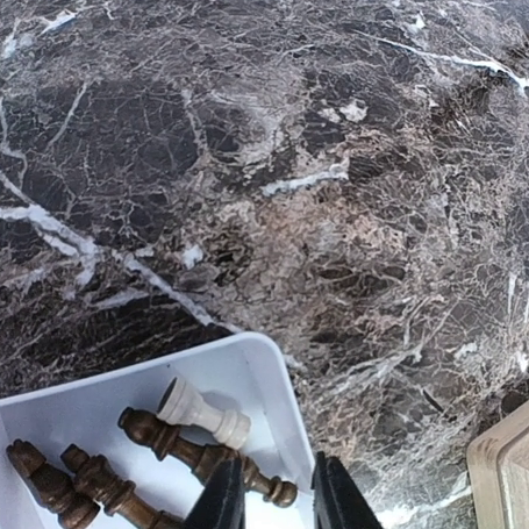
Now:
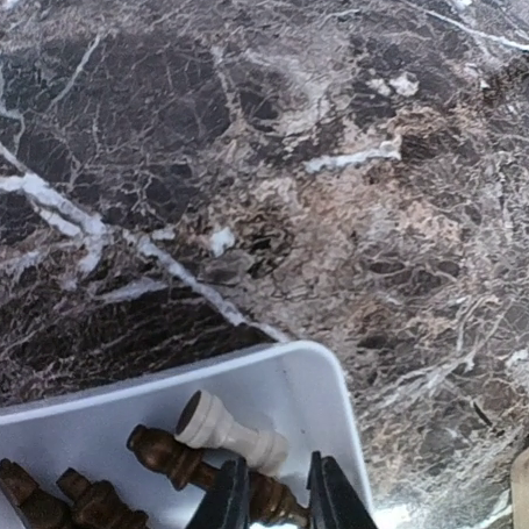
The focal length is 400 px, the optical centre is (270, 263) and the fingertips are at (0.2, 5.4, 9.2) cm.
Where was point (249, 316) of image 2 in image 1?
[216, 317]
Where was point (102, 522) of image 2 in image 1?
[98, 490]
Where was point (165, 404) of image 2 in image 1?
[148, 388]
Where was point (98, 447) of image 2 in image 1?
[94, 427]
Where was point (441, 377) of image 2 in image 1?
[389, 367]
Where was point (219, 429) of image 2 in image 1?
[191, 408]
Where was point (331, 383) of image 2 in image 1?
[275, 366]
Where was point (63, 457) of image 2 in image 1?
[66, 434]
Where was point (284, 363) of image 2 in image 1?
[246, 355]
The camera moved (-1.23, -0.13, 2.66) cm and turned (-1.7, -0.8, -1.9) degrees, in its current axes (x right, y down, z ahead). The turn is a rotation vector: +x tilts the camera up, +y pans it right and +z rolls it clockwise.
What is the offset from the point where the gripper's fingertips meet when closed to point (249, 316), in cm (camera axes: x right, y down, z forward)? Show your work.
Same point in image 1: (216, 317)
Lens distortion: small
Corrected for the turn = (216, 317) rotated by (1.7, 0.8, 1.9) degrees = (220, 303)
Parallax in x = 220 − 249 = -29 px
Pixels from centre = 220 − 270 = -50 px
Depth = (focal length × move right − pixels from centre × move ahead) ÷ parallax = (400 × (-1.23) − (-50) × 2.66) ÷ (-29) = (-492 − (-133)) ÷ (-29) = -359 ÷ (-29) = 12.4 cm
Right of the camera = (x − centre x) × depth ÷ focal length = (249 − 270) × 12.4 ÷ 400 = -0.7 cm
Down from the camera = (y − centre y) × depth ÷ focal length = (316 − 263) × 12.4 ÷ 400 = 1.6 cm
From the fingertips = (right, down, depth) − fingertips = (-0.7, 1.6, 12.4) − (0.2, 5.4, 9.2) = (-0.9, -3.8, 3.2) cm
Would the fingertips close on that exact spot? no
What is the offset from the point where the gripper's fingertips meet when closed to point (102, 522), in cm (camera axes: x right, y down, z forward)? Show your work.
Same point in image 1: (98, 490)
Lens distortion: too large to triangulate
Depth ≈ 8.7 cm
Right of the camera ≈ -4.6 cm
Down from the camera ≈ 7.1 cm
From the fingertips = (right, down, depth) − fingertips = (-4.6, 7.1, 8.7) − (0.2, 5.4, 9.2) = (-4.8, 1.7, -0.5) cm
Would the fingertips close on that exact spot? maybe
